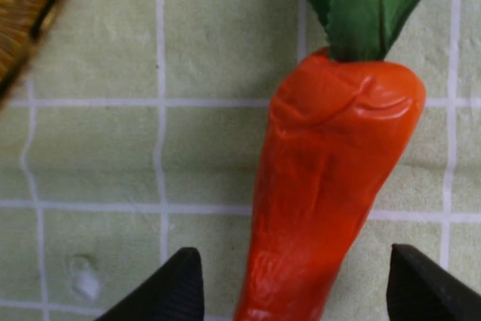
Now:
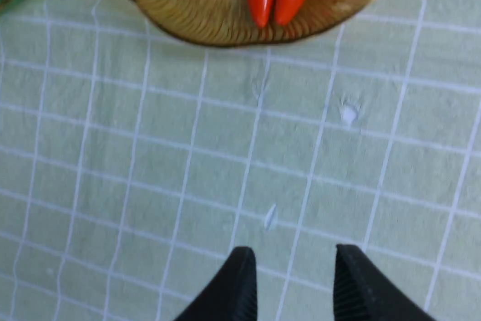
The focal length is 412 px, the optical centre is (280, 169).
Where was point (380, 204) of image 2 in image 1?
out of view
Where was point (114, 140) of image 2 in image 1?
out of view
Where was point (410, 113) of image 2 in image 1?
hidden
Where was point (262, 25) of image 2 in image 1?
out of view
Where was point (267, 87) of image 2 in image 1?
out of view
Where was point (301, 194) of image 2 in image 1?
out of view
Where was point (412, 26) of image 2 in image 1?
[157, 119]
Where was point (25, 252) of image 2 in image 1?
out of view
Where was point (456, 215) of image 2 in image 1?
out of view
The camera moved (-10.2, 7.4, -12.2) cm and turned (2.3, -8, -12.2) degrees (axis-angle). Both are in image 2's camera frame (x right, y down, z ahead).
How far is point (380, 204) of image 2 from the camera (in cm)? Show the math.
Same point in image 1: out of view, so can't triangulate
Depth ≈ 28.1 cm
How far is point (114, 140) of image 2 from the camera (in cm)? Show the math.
Same point in image 1: out of view, so can't triangulate
Depth ≈ 33.4 cm
